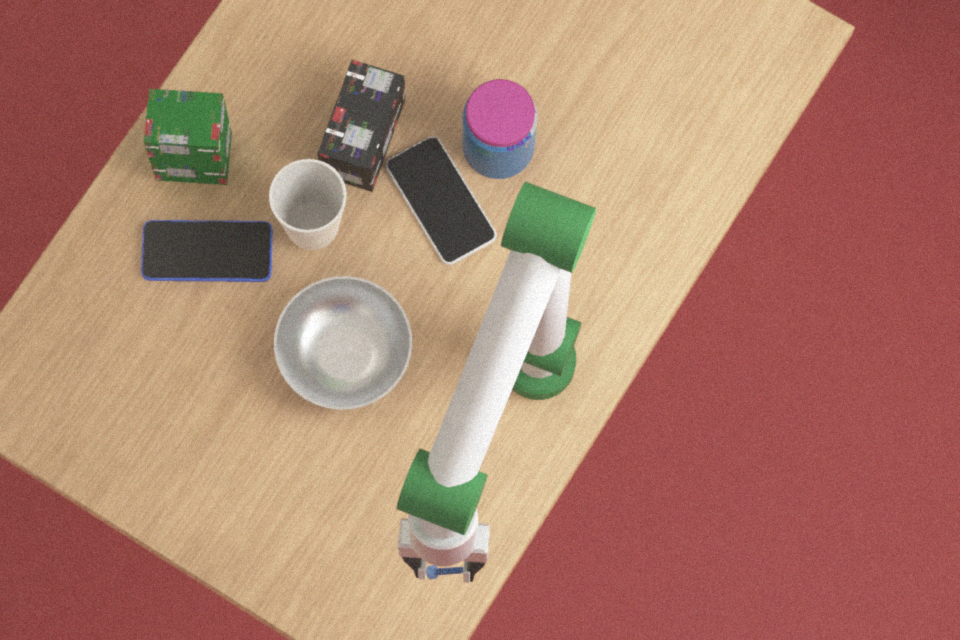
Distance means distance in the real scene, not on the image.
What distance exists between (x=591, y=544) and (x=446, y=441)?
55.21 inches

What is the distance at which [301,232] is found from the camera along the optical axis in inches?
117.77

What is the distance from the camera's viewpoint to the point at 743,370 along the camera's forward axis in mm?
4007

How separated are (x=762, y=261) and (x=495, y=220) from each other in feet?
3.394

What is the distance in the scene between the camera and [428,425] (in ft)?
9.970

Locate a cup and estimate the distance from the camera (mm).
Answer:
(308,202), 3107 mm

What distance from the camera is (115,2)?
4159 mm

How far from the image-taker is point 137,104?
4.113 m

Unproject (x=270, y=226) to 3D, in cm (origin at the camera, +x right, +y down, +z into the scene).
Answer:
(-24.6, -11.0, 309.4)

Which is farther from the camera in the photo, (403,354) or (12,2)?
(12,2)

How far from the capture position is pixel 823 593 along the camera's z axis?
3914 mm

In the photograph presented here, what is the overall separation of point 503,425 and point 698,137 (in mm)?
424

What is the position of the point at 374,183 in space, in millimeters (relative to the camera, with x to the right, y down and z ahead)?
(-124, -161, 3108)

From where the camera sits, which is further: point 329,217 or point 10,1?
point 10,1

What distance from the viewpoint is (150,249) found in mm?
3085

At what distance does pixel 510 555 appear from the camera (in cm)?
299.8

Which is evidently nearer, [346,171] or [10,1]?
[346,171]

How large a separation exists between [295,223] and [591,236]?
0.349 m
